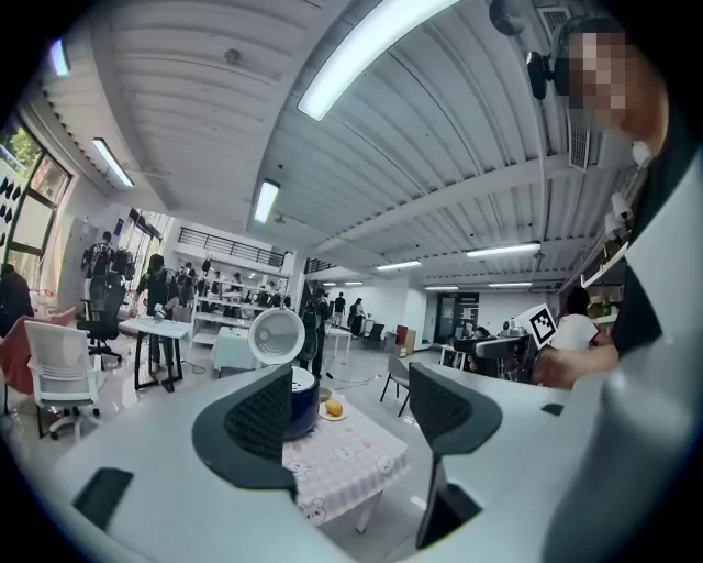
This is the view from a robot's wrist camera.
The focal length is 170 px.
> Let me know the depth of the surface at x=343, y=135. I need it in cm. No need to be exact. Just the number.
132
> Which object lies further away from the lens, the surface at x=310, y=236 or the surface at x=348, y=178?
surface at x=310, y=236
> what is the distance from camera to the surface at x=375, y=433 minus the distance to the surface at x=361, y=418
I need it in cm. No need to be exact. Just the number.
-10
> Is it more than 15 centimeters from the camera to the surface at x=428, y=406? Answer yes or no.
no
